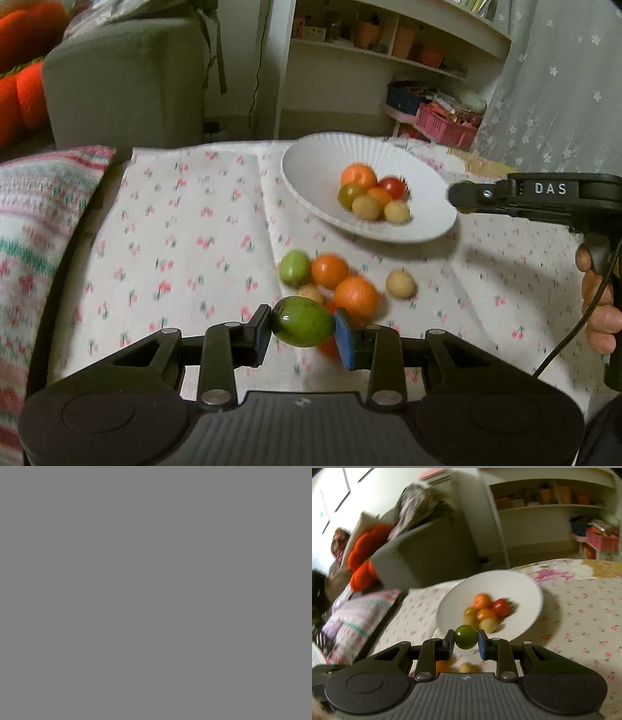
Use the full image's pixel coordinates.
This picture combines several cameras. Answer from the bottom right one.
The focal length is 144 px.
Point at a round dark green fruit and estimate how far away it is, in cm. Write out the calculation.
Location: (466, 639)
Edge pixels: (466, 624), (466, 649)
Size in the image = 649 − 624 = 25 px
True size ≈ 2.5 cm
Distance = focal length × true size ÷ size in the image = 144 × 2.5 ÷ 25 = 14.4 cm
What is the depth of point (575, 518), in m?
0.777
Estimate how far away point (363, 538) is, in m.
0.568
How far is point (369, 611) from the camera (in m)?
0.394
